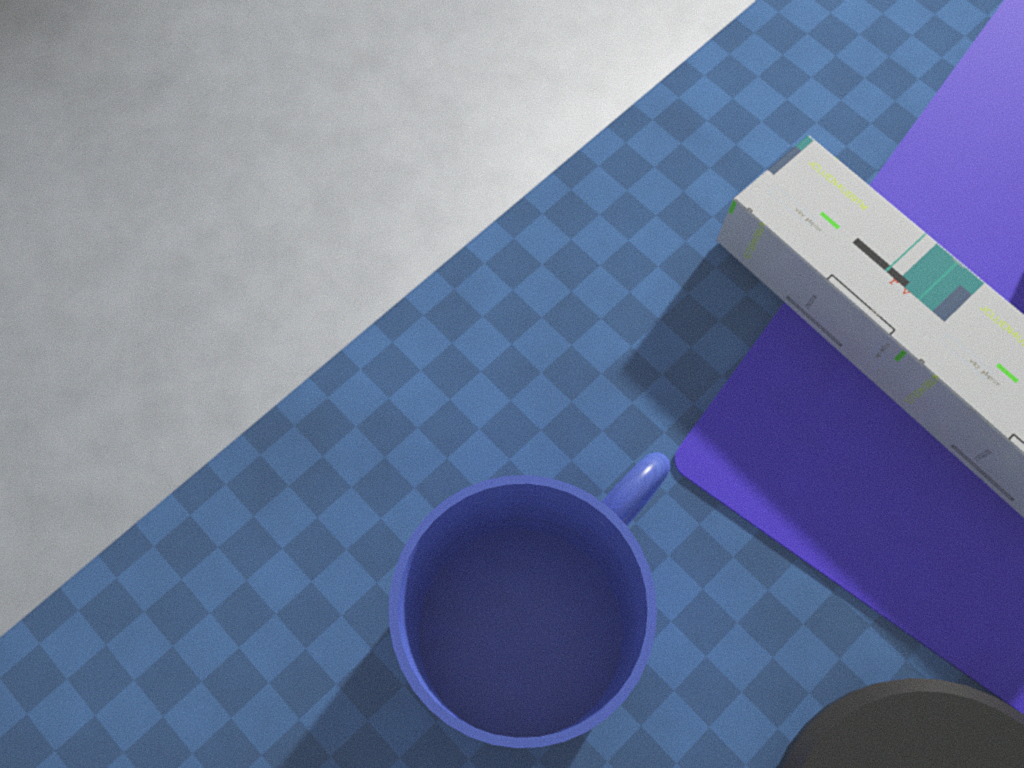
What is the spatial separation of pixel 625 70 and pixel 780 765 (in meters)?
1.365

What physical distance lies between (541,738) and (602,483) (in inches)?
5.21

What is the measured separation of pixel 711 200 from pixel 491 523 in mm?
191

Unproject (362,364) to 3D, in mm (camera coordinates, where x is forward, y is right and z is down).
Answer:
(432, -66, -9)

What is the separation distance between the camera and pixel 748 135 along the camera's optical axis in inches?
18.64

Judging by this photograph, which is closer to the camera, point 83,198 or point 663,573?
point 663,573

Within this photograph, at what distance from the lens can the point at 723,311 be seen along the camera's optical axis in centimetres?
44.1

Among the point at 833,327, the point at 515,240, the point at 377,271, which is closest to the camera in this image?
the point at 833,327

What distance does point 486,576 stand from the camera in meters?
0.396

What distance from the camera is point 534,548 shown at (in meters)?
0.400

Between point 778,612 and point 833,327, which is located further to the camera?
point 833,327

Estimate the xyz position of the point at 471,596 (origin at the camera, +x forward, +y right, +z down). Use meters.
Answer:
(0.393, -0.016, 0.086)

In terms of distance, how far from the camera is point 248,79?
1.559m

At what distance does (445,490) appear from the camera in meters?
0.412

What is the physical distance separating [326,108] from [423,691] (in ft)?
4.487

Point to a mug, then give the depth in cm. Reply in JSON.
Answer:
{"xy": [527, 606], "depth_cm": 39.2}

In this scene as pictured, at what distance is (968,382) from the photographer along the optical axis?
38.7 centimetres

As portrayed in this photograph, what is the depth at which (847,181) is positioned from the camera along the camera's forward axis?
1.374 feet
